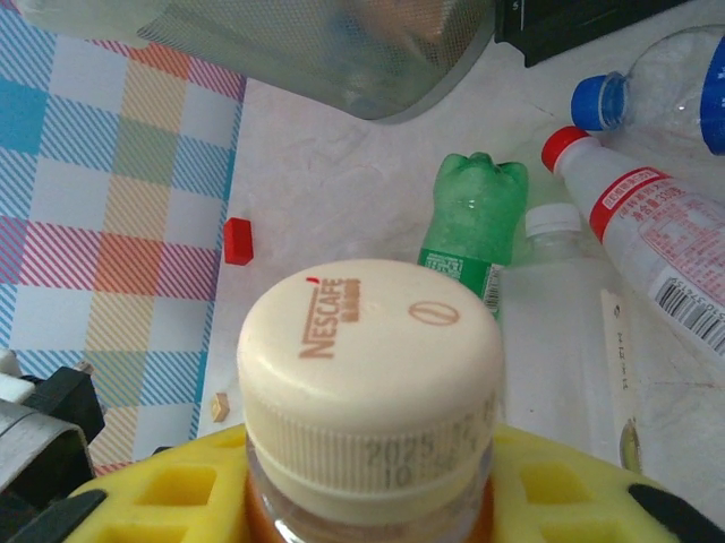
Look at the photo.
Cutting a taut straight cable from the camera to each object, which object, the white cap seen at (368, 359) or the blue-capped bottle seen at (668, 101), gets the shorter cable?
The white cap
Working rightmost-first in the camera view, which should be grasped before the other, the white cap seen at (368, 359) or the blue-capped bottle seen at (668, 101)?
The blue-capped bottle
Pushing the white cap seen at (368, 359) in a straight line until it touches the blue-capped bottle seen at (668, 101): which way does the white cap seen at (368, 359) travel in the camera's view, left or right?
Right
